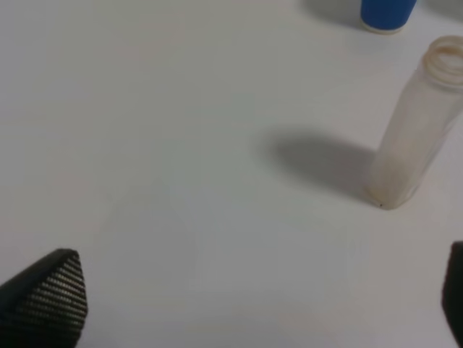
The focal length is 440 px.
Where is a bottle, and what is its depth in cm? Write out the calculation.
Position in the image: (416, 138)
Edge pixels: (396, 106), (447, 137)
Size in pixels = √((447 - 396)² + (137 - 106)²) = 60 px
True size ≈ 4.1 cm
Depth = focal length × true size / size in pixels = 440 × 4.1 / 60 = 30.1 cm
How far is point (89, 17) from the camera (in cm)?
57.9
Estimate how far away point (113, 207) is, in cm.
38.7
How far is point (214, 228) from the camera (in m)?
0.372
